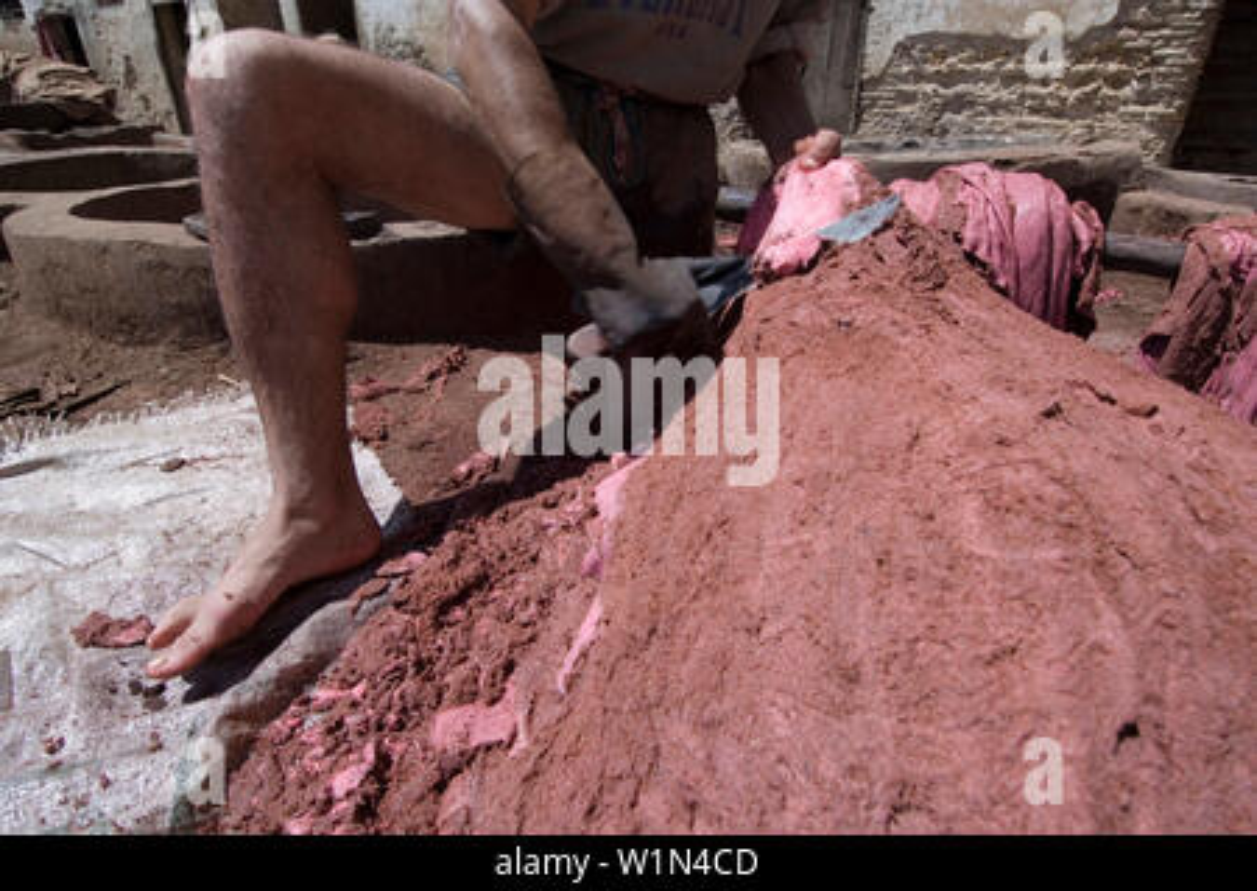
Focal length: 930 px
The picture puts the dark shorts at a depth of 1010 mm.
